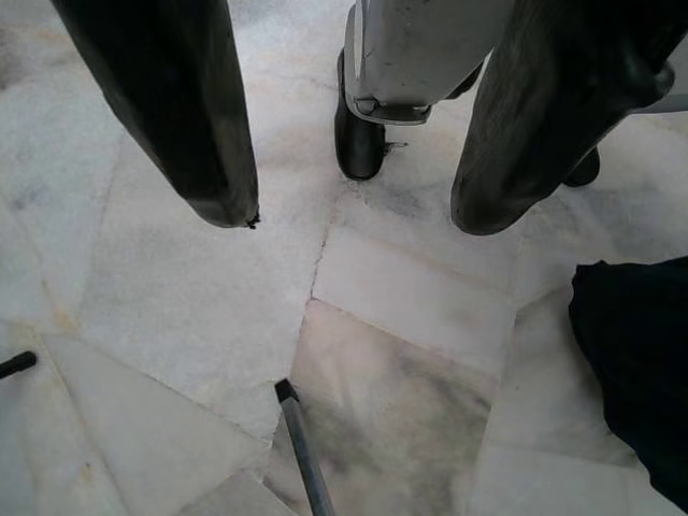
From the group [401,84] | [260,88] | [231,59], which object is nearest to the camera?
[231,59]

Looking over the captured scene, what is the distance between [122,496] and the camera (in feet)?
2.027

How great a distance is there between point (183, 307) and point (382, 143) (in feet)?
1.201

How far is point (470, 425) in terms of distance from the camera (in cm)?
63.1

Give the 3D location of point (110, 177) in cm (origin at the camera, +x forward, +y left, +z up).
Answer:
(60.8, 33.3, 12.3)

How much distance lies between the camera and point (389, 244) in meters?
0.615

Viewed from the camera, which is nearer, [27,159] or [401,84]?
[401,84]

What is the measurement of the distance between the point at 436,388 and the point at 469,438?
0.091 m

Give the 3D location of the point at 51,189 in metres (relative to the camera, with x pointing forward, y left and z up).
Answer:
(0.607, 0.418, 0.106)

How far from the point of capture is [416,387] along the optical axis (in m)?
0.625

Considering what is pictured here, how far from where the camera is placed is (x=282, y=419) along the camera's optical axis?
61.5 centimetres

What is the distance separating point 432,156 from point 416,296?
0.662 feet

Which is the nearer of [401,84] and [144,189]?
[401,84]

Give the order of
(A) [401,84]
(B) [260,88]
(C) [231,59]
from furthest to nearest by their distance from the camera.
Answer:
1. (B) [260,88]
2. (A) [401,84]
3. (C) [231,59]

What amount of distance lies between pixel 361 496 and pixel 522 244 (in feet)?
1.439

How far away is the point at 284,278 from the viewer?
61.3cm

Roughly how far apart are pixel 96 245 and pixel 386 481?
0.543m

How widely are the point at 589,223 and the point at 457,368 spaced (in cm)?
28.8

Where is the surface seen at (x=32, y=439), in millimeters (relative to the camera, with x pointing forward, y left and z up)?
(611, 448, -253)

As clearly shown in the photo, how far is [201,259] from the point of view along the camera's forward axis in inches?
24.08

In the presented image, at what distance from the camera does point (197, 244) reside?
24.06 inches

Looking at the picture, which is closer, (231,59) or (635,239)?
(231,59)

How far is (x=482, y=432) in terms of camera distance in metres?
0.632
